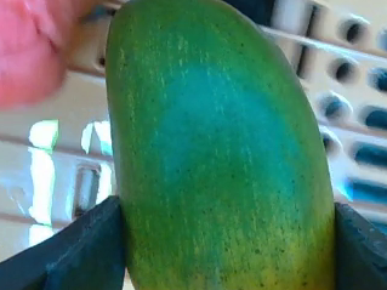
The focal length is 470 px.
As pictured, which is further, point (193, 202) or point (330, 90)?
point (330, 90)

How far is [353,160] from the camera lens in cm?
20.0

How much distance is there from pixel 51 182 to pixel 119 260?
0.294 ft

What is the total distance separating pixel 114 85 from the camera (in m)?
0.14

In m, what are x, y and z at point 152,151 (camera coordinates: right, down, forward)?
(-0.010, 0.002, 0.122)

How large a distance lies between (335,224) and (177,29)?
0.07 meters

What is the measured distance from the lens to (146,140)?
4.87 inches

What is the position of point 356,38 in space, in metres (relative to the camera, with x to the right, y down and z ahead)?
(0.068, -0.045, 0.194)

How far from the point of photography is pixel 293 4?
190 millimetres

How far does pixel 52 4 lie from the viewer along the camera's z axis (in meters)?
0.15

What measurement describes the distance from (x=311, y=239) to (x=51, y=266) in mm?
61

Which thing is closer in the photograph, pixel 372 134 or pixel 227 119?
pixel 227 119

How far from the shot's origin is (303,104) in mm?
131

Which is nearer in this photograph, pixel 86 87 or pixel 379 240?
pixel 379 240

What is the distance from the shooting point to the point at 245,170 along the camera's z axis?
11.5cm

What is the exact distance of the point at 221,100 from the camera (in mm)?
119

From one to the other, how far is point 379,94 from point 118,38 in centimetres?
11.5

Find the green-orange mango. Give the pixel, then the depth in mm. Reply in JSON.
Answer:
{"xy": [219, 188], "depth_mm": 114}
